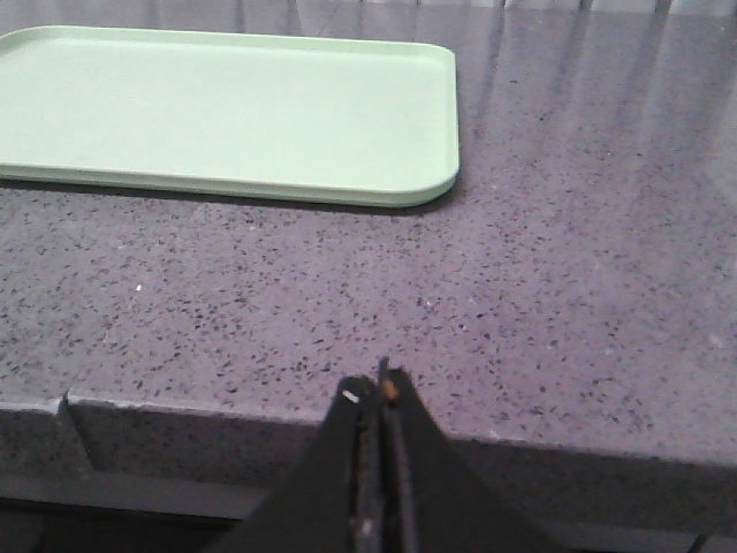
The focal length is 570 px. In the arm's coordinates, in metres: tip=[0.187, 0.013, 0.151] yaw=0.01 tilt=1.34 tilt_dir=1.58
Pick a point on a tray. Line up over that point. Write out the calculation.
Tray: pixel (230, 115)
Where the gripper would land: (382, 545)
Error right in the image ≈ -0.092 m
Error up in the image ≈ 0.278 m
Image right, in the arm's axes = (cos(yaw), sin(yaw)) = (cos(0.01), sin(0.01)) = (1.000, 0.010)
Image up, in the arm's axes = (-sin(yaw), cos(yaw)) = (-0.010, 1.000)
Move = error right × image right + error up × image up = -0.092 × (1.000, 0.010) + 0.278 × (-0.010, 1.000) = (-0.095, 0.277) m
Goal = tip + move = (0.187, 0.013) + (-0.095, 0.277) = (0.092, 0.290) m
Length of the move = √((-0.095)² + 0.277²) = 0.293 m
Already lined up (within 0.02 m)? 0.293 ≥ 0.02, so no
